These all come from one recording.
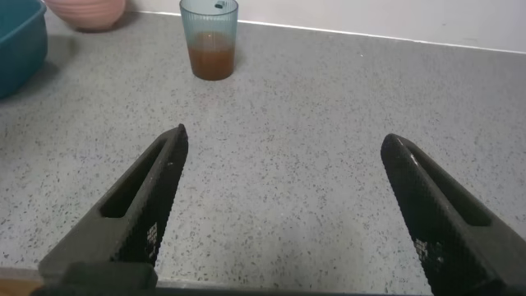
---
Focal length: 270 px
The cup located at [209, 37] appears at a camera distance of 38.2cm.
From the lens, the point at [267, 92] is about 43.2cm away.
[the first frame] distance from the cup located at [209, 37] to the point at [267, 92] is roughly 12.0cm
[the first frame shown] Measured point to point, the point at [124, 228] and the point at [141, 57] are 47.9cm apart.
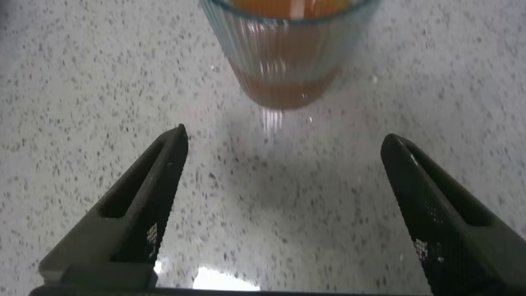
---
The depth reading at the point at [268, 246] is 17.5cm.
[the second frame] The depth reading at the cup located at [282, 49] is 10.5cm.
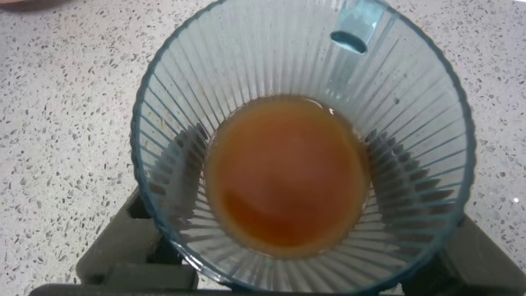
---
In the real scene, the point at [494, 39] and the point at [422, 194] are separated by 19.5cm, point to point.
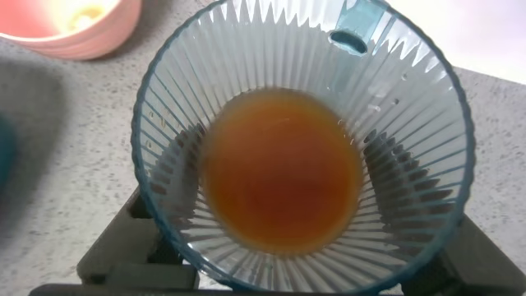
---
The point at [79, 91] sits 28.6cm from the camera.
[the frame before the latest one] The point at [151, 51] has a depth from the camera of 20.6cm.
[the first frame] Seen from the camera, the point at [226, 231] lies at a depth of 26.6cm.
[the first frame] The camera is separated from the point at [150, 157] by 9.9cm.
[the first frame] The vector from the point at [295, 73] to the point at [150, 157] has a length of 41.8cm.
